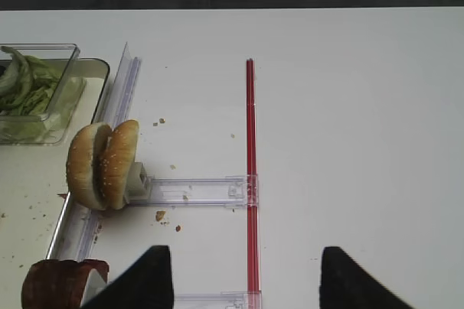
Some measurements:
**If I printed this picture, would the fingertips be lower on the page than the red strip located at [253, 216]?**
yes

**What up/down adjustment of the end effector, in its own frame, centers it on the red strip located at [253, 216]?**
10.6 cm down

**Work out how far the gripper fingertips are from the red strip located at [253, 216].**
25.8 cm

